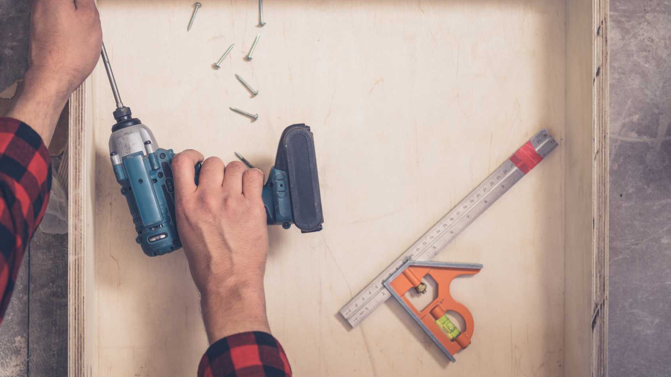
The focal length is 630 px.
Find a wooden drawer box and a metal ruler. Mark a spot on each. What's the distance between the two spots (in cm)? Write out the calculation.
Wooden drawer box: pixel (380, 165), depth: about 69.0 cm
Metal ruler: pixel (453, 224), depth: about 68.3 cm
Gap across the image: about 10.0 cm
Depth gap = 69.0 - 68.3 = 0.7 cm
Distance = sqrt(gap across the image^2 + depth gap^2) = sqrt(10.0^2 + 0.7^2) = 10.0 cm
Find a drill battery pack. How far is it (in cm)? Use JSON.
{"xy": [294, 182], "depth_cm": 63.2}
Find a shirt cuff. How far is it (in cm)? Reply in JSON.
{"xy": [6, 161], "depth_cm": 55.3}
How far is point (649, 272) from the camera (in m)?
0.807
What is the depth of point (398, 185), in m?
0.690
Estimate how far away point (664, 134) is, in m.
0.808
